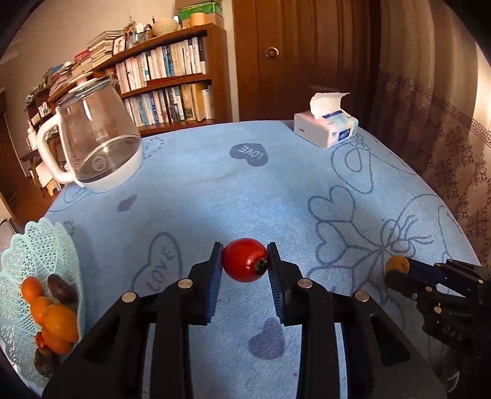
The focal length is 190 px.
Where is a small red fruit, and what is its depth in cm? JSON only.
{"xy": [244, 258], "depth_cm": 10.4}
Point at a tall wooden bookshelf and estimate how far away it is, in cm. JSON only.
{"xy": [215, 74], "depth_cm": 74.8}
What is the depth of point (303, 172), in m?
0.276
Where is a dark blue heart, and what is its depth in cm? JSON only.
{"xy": [253, 153], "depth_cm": 32.1}
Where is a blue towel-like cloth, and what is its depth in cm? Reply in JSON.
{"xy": [338, 209], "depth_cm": 22.0}
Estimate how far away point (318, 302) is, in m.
0.062
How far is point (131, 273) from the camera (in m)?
0.165
